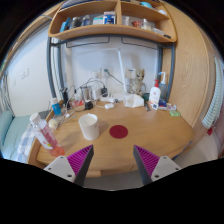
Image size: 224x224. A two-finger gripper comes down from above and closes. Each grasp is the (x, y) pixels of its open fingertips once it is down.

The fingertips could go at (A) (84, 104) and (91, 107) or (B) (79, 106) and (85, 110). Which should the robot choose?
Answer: A

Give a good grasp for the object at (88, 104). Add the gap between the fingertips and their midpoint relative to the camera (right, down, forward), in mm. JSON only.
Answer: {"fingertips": [[83, 107], [93, 102]], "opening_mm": 85, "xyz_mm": [-153, -41, 555]}

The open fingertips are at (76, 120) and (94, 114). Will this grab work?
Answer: No

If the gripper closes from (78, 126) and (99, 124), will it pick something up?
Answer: Yes

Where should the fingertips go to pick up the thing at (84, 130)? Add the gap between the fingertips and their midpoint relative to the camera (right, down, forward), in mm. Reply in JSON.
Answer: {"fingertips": [[78, 127], [99, 122]], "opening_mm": 90, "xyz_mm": [-96, 56, 350]}

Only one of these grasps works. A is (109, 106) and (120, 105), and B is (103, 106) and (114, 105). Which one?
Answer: B

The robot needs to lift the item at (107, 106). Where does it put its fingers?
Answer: [[103, 106], [114, 107]]

